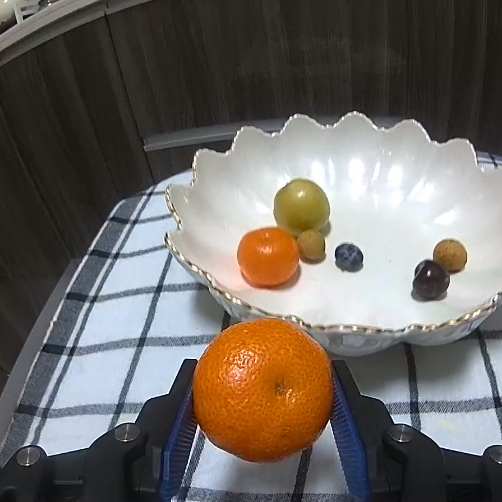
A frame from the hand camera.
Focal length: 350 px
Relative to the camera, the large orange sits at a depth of 3.5 inches.
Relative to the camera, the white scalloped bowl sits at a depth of 10.5 inches.
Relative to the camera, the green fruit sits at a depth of 10.4 inches.
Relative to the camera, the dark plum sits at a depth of 8.5 inches.
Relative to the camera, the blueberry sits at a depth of 9.8 inches.
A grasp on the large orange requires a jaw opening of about 1.6 inches.
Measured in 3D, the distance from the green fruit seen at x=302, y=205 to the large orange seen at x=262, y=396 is 7.9 inches.
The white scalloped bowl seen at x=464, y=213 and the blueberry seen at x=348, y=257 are 5.0 inches apart.
